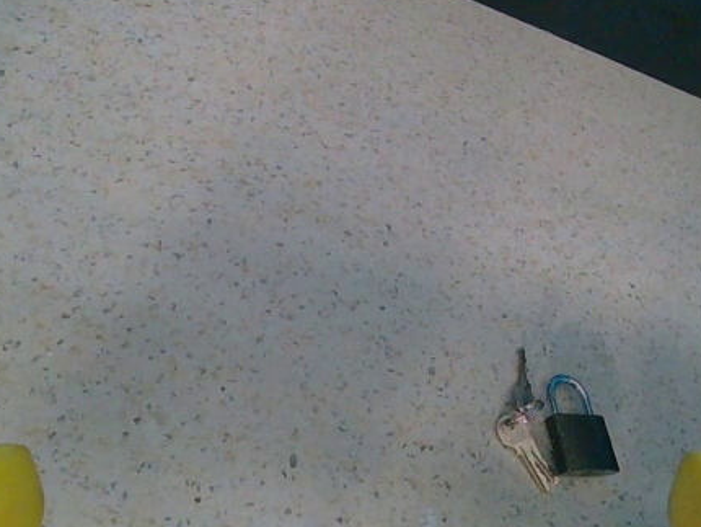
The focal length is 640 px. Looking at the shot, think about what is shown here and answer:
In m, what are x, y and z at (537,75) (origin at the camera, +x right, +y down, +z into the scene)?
(0.147, -0.148, 0.497)

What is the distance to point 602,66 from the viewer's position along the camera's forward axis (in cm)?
55.0

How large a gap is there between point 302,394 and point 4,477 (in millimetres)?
197

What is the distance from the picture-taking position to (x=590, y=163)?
18.11 inches

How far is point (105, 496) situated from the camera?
0.749ft

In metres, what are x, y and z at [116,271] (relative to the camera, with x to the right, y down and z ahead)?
(-0.102, 0.004, 0.276)

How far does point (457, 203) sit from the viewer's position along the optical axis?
1.257 feet

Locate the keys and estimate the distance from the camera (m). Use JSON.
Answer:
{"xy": [522, 434], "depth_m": 0.310}

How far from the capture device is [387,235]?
0.347m

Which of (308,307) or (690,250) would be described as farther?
(690,250)

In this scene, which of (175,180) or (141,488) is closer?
(141,488)

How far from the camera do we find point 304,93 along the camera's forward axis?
383 mm

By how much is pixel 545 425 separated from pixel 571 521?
0.149 feet

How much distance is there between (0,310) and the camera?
24.8 cm

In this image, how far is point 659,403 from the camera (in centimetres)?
35.8

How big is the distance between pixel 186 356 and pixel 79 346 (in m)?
0.043

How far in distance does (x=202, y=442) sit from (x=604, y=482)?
0.198 metres

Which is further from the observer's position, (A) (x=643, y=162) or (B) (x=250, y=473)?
(A) (x=643, y=162)
